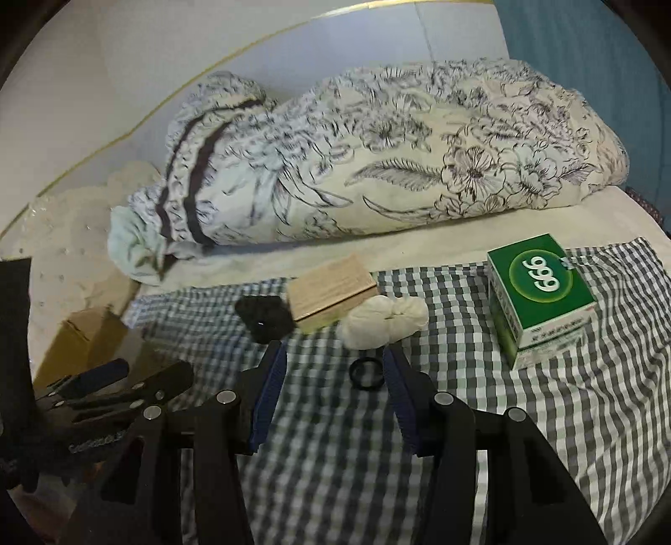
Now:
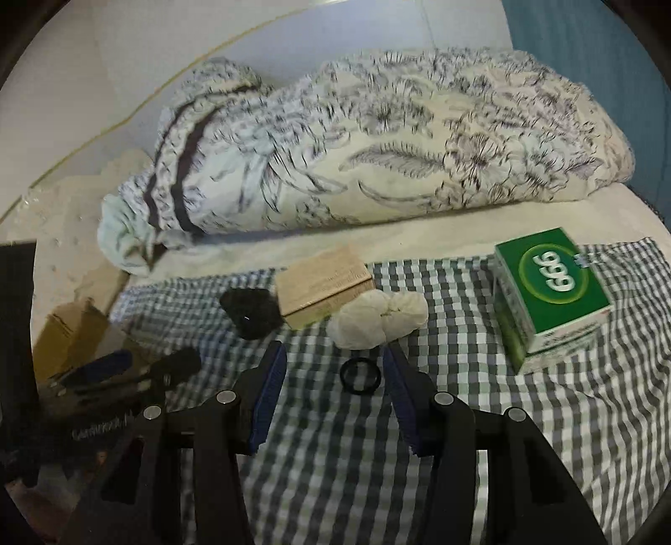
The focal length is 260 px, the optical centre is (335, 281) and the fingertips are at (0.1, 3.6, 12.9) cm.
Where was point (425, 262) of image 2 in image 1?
[426, 270]
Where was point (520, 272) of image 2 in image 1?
[510, 276]
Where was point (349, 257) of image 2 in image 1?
[355, 266]
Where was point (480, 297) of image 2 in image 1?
[477, 301]
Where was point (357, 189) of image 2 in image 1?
[362, 203]
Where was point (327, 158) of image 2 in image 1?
[333, 174]
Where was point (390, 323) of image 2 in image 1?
[394, 325]
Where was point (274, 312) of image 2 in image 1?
[287, 318]
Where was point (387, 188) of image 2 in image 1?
[389, 201]
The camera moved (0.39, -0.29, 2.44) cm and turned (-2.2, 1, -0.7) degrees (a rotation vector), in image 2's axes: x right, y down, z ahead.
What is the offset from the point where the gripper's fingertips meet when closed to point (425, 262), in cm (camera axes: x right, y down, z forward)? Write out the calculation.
Same point in image 1: (426, 270)
Lens distortion: small
Without the rotation = (426, 270) rotated by (2.2, -1, 0.7) degrees = (421, 261)
Shift in x = 421 - 425 = -4 px, too small to triangulate
Depth by eye ≈ 29.0 cm
Right of the camera ≈ 10.4 cm
Down from the camera ≈ -2.2 cm
Offset = (right, down, depth) - fingertips = (10.4, -2.2, 29.0) - (0.1, 3.6, 12.9) = (10.3, -5.8, 16.1) cm
Is that point where the fingertips would close? no
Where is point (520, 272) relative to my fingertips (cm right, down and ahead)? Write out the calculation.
Same point in image 1: (510, 276)
Lens distortion: too large to triangulate
Depth by eye ≈ 15.6 cm
Right of the camera ≈ 13.6 cm
Down from the camera ≈ -0.6 cm
Offset = (right, down, depth) - fingertips = (13.6, -0.6, 15.6) - (0.1, 3.6, 12.9) = (13.5, -4.2, 2.7) cm
Is that point where the fingertips would close? no
